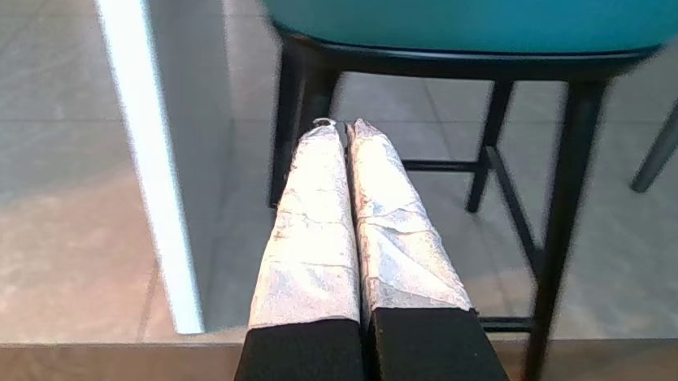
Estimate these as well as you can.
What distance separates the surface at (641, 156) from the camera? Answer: 125.0 cm
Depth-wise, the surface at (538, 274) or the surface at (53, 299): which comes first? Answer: the surface at (538, 274)
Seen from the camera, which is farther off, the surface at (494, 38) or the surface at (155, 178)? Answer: the surface at (155, 178)
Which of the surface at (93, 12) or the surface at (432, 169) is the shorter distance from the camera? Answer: the surface at (432, 169)
